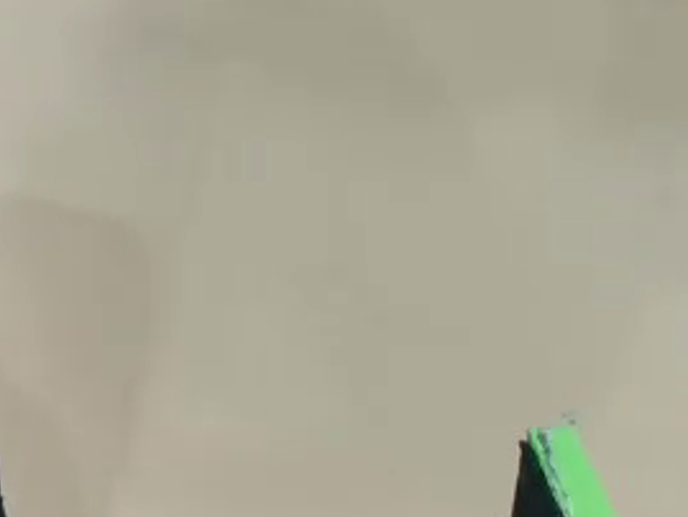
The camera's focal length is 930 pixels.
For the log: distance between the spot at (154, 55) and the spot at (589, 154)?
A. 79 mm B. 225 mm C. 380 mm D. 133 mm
B.
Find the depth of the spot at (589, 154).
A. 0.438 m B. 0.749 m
A.
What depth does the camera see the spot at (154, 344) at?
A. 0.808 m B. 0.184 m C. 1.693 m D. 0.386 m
D.
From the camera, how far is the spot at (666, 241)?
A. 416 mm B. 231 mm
A.
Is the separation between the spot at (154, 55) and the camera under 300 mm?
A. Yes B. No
B.
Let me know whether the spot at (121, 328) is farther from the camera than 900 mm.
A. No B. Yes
A.
